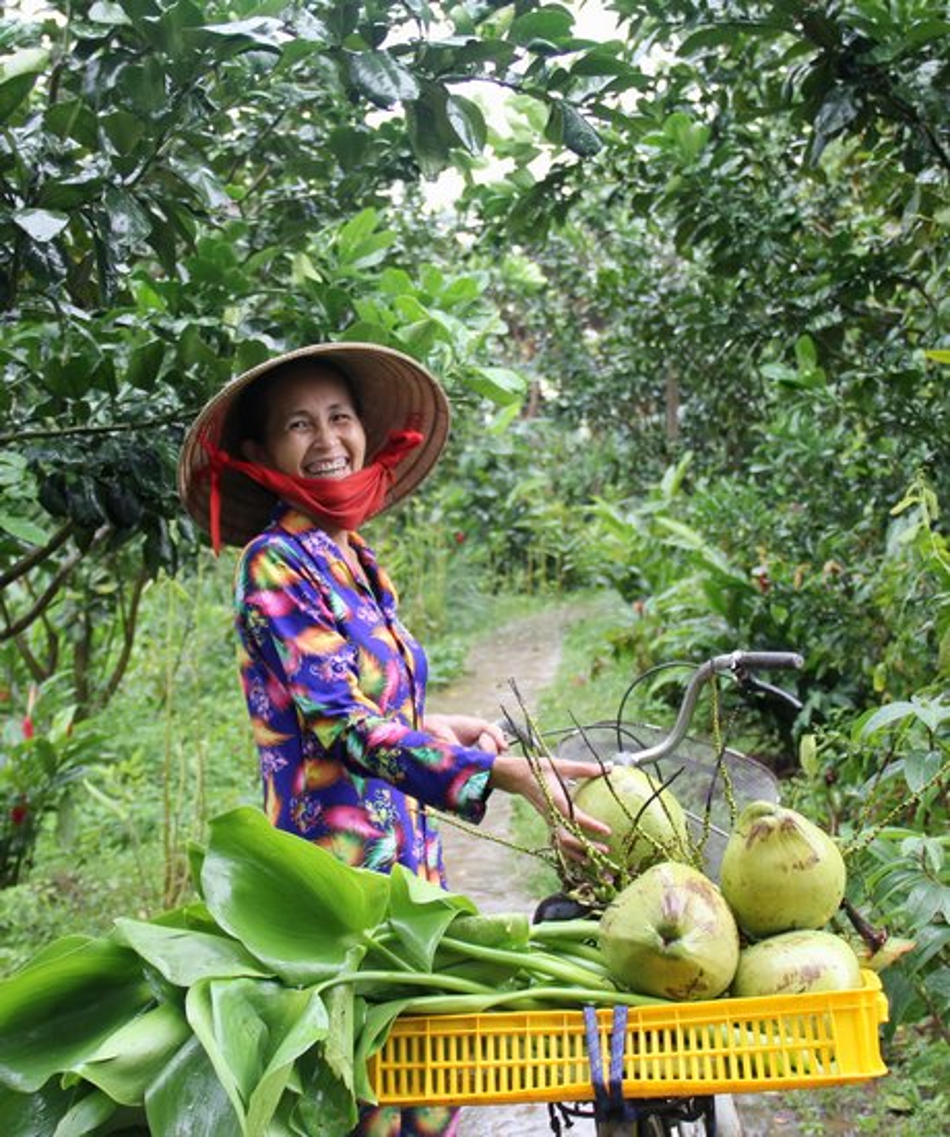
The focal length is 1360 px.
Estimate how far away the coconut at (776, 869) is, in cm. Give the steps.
Opposite edges: (762, 801), (762, 938)
Real size: about 13.7 cm
Size in the image = 938 - 801 = 137 px
Depth = focal length * real size / size in the image = 1360 * 13.7 / 137 = 136.0 cm
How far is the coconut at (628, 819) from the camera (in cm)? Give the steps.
Opposite edges: (618, 765), (677, 860)
Real size: about 12.4 cm
Size in the image = sqrt((677 - 618)^2 + (860 - 765)^2) = 112 px
Depth = focal length * real size / size in the image = 1360 * 12.4 / 112 = 150.6 cm
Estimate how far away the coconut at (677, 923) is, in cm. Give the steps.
Opposite edges: (597, 935), (739, 934)
Real size: about 13.5 cm
Size in the image = sqrt((739 - 597)^2 + (935 - 934)^2) = 142 px
Depth = focal length * real size / size in the image = 1360 * 13.5 / 142 = 129.3 cm
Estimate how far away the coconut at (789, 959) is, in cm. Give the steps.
Opposite edges: (736, 972), (860, 964)
Real size: about 11.8 cm
Size in the image = sqrt((860 - 736)^2 + (972 - 964)^2) = 124 px
Depth = focal length * real size / size in the image = 1360 * 11.8 / 124 = 129.4 cm
